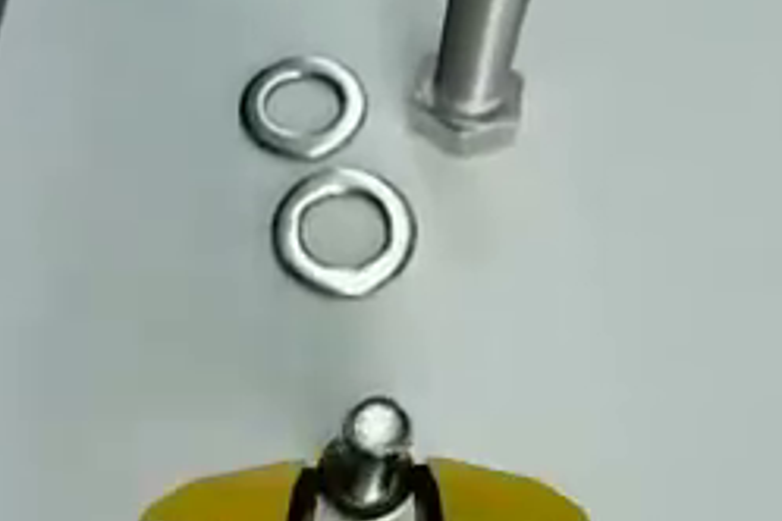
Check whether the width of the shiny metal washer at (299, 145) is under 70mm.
Yes
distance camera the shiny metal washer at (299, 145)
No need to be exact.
The distance from the camera to the shiny metal washer at (299, 145) comes out to 180mm.
